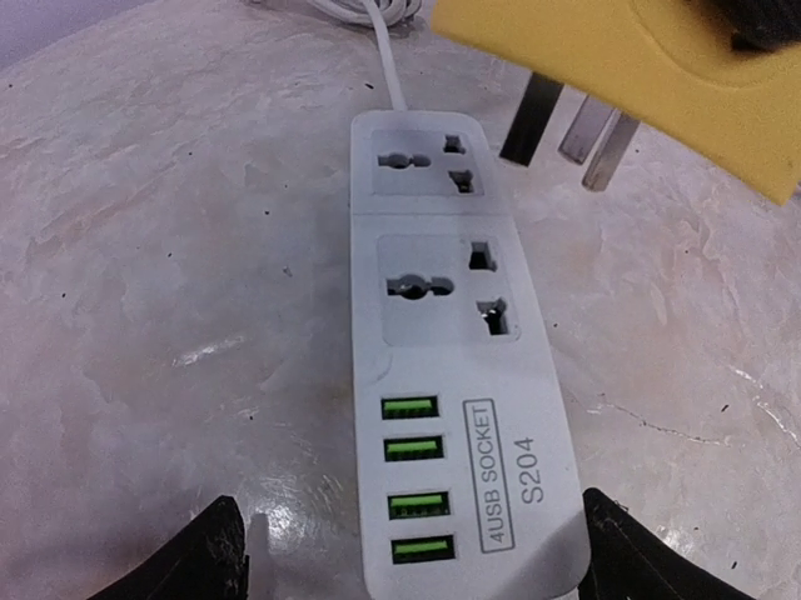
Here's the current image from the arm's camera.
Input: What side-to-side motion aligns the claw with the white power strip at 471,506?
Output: right 1.3 centimeters
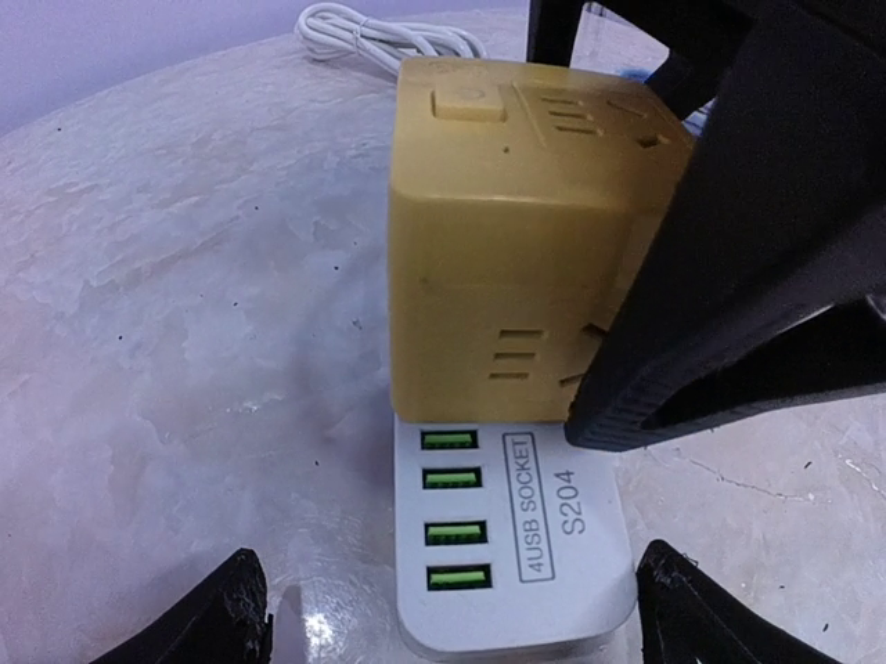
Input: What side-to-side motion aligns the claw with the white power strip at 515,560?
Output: right 1.2 centimeters
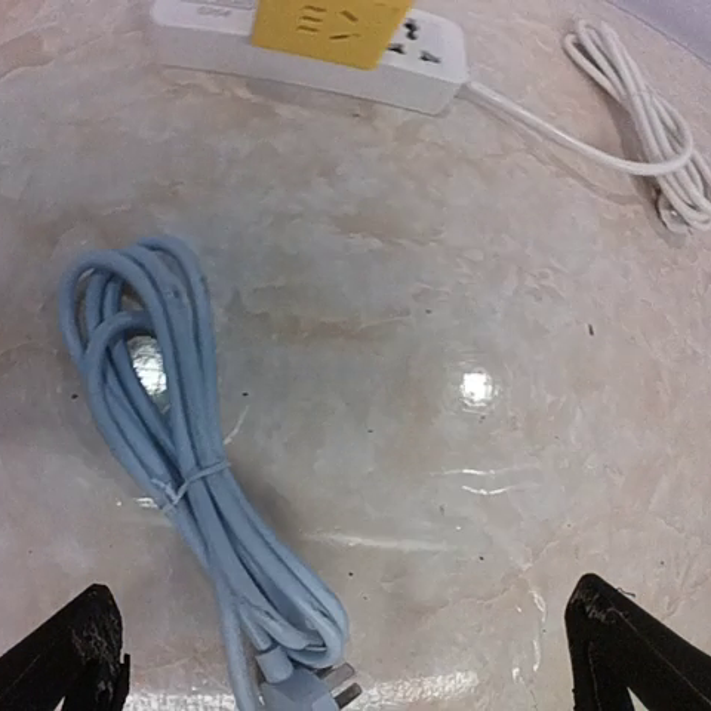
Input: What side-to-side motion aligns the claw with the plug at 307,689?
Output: left 1.2 centimeters
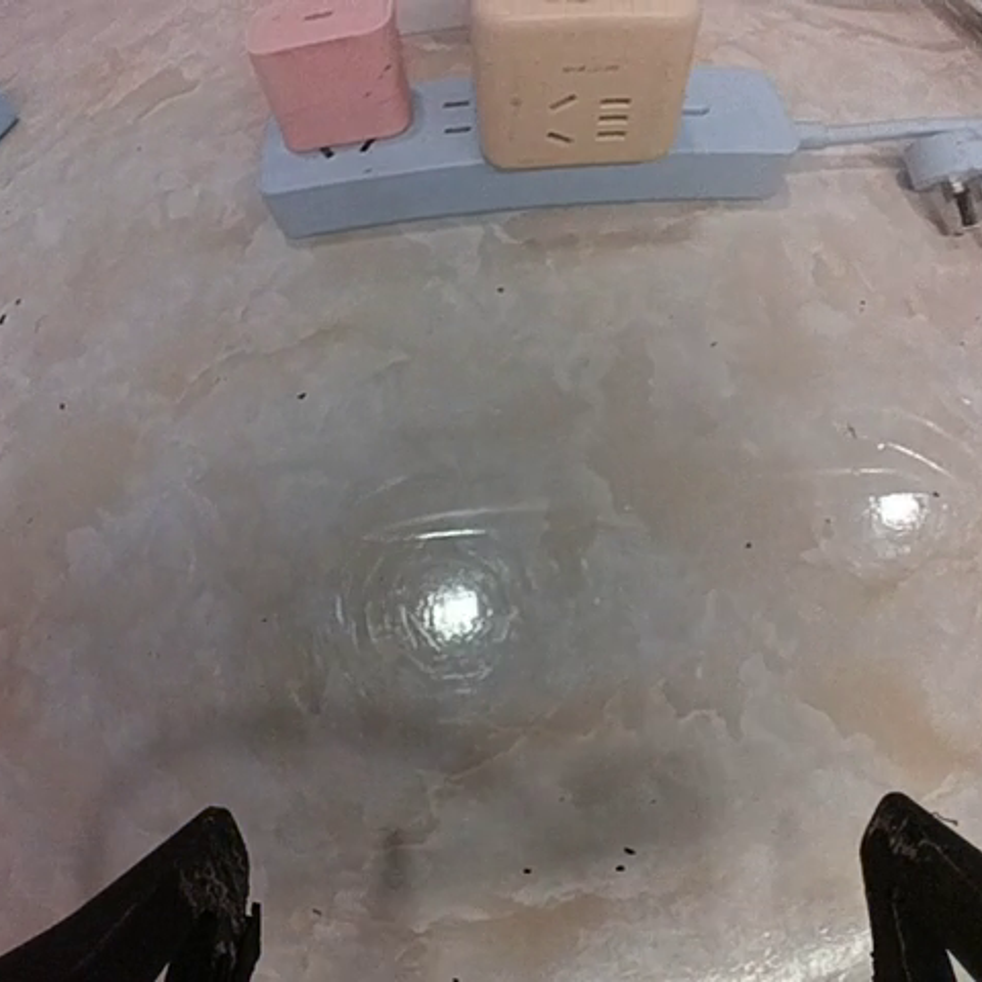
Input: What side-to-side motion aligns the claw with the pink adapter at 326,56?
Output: left 6.0 centimeters
